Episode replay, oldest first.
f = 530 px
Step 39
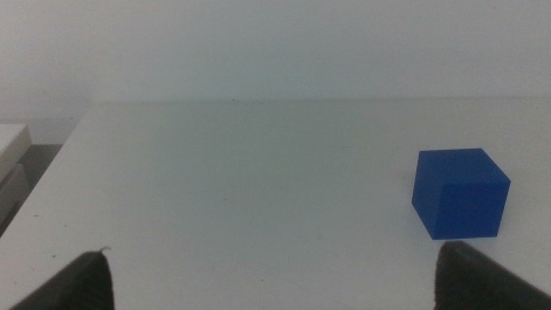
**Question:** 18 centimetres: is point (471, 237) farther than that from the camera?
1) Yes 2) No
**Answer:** 1)

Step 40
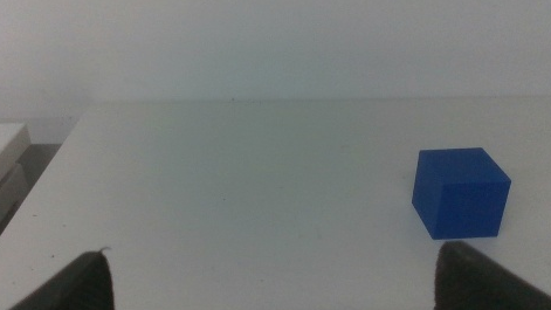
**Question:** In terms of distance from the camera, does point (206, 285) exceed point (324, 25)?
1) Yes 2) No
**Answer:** 2)

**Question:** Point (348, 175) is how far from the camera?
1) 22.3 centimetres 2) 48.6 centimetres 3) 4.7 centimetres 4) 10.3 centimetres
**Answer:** 2)

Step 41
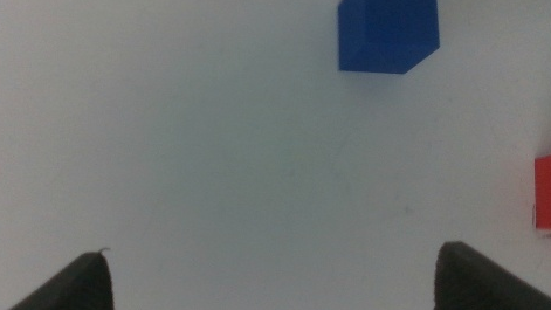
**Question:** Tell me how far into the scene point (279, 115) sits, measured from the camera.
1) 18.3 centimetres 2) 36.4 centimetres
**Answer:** 2)

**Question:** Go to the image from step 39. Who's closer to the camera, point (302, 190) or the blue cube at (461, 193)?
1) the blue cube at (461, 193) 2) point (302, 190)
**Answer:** 1)

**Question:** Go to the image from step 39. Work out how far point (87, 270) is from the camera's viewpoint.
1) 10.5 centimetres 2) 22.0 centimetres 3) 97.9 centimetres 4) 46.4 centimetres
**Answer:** 1)

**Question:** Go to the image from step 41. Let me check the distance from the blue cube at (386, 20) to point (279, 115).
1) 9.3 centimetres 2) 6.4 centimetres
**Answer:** 1)

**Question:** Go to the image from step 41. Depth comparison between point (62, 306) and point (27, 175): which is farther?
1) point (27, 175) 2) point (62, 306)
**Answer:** 1)

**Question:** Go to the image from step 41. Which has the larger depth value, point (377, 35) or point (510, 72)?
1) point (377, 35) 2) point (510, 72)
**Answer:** 2)

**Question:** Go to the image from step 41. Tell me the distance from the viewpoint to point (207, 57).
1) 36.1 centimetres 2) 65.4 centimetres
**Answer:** 1)

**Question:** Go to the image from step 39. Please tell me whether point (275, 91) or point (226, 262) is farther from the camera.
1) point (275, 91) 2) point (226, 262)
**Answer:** 1)

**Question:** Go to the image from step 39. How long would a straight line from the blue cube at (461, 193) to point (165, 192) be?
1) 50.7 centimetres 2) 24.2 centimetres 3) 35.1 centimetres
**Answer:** 2)

